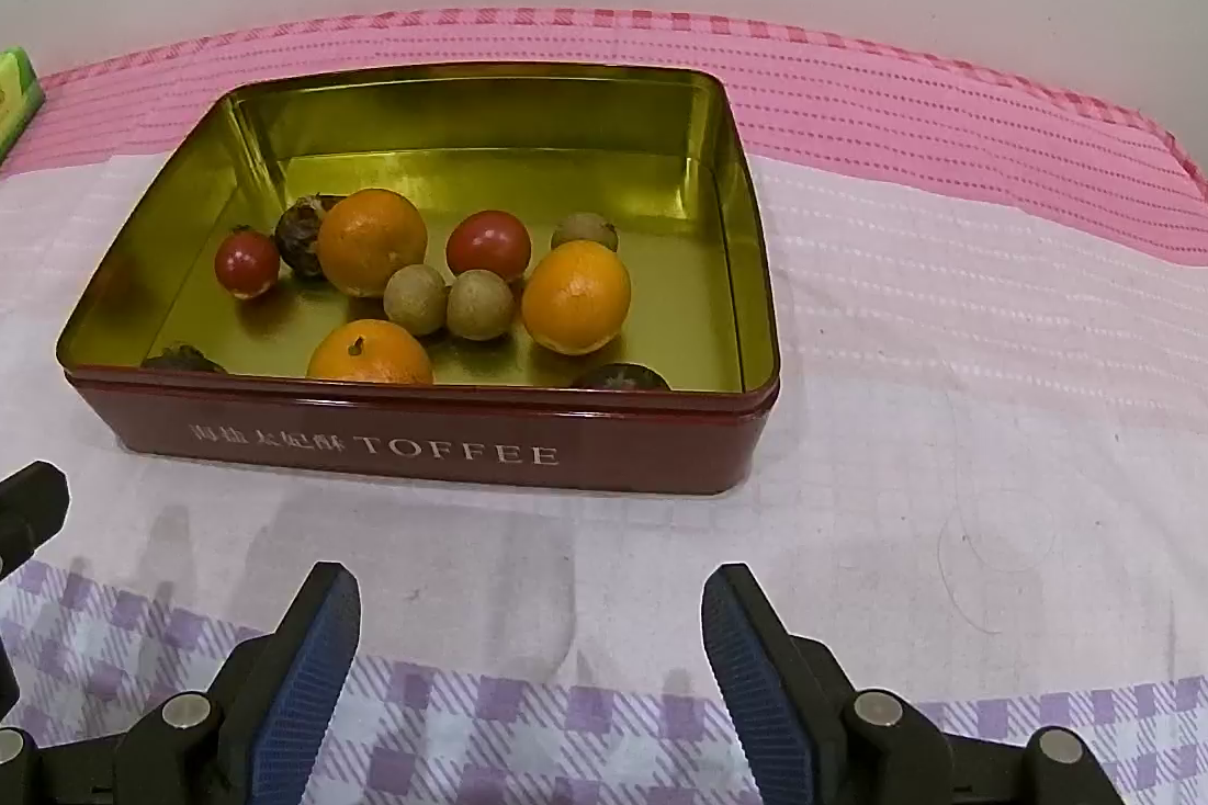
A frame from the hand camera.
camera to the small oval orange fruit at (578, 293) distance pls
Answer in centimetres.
22 cm
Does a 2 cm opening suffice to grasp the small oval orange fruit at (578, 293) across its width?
no
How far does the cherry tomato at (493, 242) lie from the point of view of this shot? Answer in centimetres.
24 cm
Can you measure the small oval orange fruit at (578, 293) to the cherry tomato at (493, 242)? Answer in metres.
0.04 m
